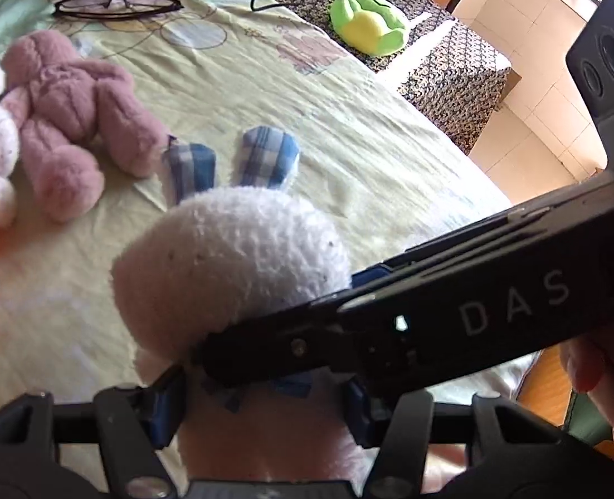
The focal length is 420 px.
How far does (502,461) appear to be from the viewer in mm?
64

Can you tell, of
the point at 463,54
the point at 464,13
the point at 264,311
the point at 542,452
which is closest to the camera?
the point at 542,452

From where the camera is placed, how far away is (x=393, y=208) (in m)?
0.302

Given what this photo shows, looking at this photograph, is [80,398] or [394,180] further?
[394,180]

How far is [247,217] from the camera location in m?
0.117

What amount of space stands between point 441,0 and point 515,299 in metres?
1.615

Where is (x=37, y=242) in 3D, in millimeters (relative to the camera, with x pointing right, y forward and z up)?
(-151, 198, 5)

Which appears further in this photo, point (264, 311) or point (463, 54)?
point (463, 54)

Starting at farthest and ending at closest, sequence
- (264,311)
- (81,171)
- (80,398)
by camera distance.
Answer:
(81,171)
(80,398)
(264,311)

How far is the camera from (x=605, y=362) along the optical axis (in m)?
0.106

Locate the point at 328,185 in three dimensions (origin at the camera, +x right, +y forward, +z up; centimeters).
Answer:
(1.5, 29.2, 4.5)

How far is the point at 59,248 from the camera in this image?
0.663ft

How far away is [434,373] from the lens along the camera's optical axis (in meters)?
0.071

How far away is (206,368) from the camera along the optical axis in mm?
108

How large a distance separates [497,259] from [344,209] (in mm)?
221

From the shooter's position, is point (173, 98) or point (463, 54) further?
point (463, 54)

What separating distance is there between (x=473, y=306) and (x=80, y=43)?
0.381 m

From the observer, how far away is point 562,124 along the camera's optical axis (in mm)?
2107

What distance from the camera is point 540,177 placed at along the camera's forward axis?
2019mm

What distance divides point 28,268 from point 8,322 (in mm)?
33

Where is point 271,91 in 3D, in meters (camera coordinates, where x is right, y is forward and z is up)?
(-0.029, 0.334, 0.134)

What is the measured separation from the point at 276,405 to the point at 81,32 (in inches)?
14.92

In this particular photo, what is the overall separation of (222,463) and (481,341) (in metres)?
0.089
